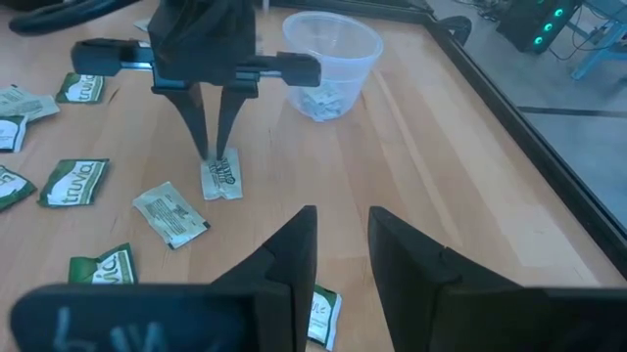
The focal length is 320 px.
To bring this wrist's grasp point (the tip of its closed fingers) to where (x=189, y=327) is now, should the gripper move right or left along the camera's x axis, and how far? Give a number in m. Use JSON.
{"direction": "left", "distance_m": 0.024}

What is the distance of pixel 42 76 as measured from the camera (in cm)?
33.8

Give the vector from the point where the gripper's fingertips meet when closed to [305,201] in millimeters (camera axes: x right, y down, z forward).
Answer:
(-17, 5, 178)

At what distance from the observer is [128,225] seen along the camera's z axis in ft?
0.797

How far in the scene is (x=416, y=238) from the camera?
0.082 meters

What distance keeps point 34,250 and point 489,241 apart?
1.192ft

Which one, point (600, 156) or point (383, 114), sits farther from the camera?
point (600, 156)

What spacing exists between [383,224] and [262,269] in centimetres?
4.1

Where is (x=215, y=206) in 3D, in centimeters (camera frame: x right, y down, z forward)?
(-8.2, 2.6, 26.8)

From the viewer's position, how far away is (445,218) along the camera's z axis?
0.303 m

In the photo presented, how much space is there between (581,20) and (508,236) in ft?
11.440

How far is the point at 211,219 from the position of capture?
25.9 centimetres

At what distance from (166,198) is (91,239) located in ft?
0.191

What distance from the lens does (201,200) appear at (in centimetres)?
26.9

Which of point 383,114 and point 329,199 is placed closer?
point 329,199

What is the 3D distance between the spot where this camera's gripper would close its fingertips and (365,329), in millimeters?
145

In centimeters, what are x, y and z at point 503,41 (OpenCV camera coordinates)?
(177.0, -124.5, 293.7)

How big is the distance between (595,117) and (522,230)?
272.0cm

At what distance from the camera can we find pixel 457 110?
439 mm

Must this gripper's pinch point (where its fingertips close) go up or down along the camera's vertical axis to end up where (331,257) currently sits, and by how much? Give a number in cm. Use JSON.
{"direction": "down", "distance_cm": 4.7}

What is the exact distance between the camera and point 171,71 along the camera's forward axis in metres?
0.210

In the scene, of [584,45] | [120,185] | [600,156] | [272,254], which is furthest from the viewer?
[584,45]

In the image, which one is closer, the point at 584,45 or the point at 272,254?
the point at 272,254

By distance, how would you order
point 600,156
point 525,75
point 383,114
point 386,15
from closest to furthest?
point 383,114
point 386,15
point 600,156
point 525,75

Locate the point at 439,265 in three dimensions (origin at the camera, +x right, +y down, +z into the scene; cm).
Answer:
(2.7, 1.9, 6.8)

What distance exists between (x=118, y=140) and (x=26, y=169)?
0.070m

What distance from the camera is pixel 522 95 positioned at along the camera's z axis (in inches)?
90.60
